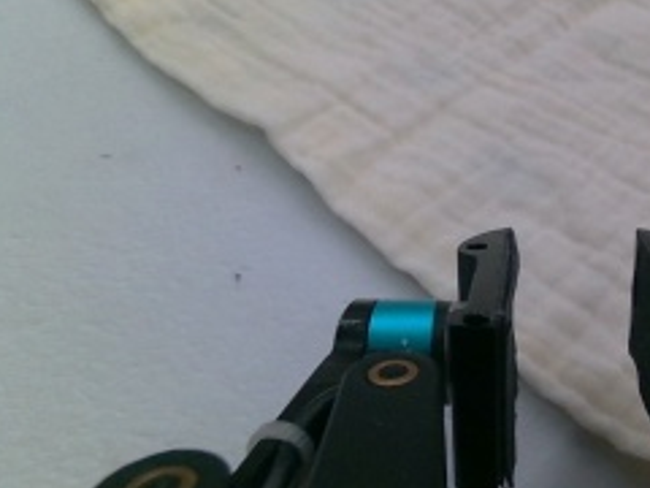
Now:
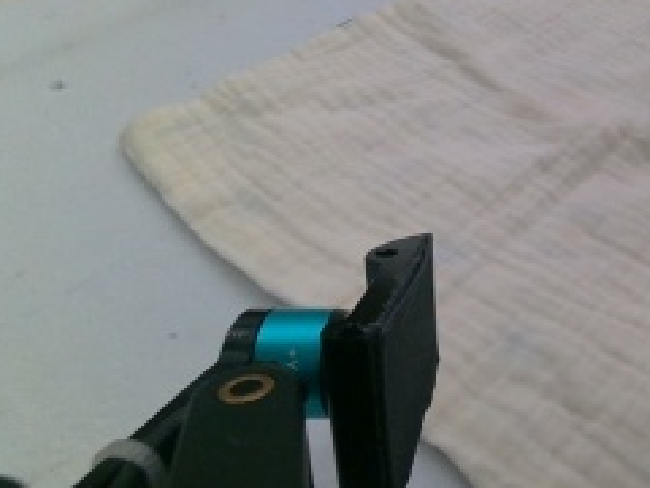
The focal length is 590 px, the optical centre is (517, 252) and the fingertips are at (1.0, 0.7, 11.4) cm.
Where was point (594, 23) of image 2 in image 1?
out of view
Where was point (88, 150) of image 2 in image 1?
out of view
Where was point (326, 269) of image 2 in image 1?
[289, 86]
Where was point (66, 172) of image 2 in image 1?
out of view
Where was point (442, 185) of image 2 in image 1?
[431, 6]
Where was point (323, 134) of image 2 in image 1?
out of view
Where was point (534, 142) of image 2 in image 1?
out of view
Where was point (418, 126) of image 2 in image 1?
out of view
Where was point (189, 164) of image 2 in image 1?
out of view
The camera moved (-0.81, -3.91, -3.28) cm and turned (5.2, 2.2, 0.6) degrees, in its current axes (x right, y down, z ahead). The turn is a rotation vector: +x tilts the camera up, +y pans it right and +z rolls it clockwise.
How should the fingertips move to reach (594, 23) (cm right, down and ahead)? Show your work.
In image 1: out of view, so can't triangulate
Depth by eye ~ 33.5 cm
Right of the camera = (x - centre x) * depth / focal length = (594 - 517) * 33.5 / 590 = 4.4 cm
Down from the camera = (y - centre y) * depth / focal length = (23 - 252) * 33.5 / 590 = -13.0 cm
From the fingertips = (right, down, depth) - fingertips = (4.4, -13.0, 33.5) - (1.0, 0.7, 11.4) = (3.4, -13.7, 22.1) cm
Between the fingers? no
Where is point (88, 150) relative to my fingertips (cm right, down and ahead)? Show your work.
In image 1: out of view, so can't triangulate
Depth by eye ~ 24.0 cm
Right of the camera ~ -17.7 cm
Down from the camera ~ -4.2 cm
From the fingertips = (right, down, depth) - fingertips = (-17.7, -4.2, 24.0) - (1.0, 0.7, 11.4) = (-18.7, -4.9, 12.6) cm
Between the fingers? no
